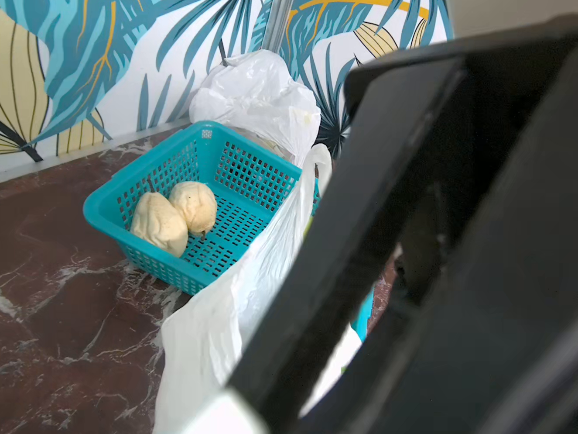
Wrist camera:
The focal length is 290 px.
With pixel 24,333 set to zero depth, pixel 42,154 sits at 0.158m.
Going straight from pixel 63,366 to pixel 41,421 covers 0.045m.
From where the picture was taken, pixel 41,421 is about 0.313m away.
Between pixel 230,134 and pixel 63,366, the one lying at greater depth is pixel 230,134.
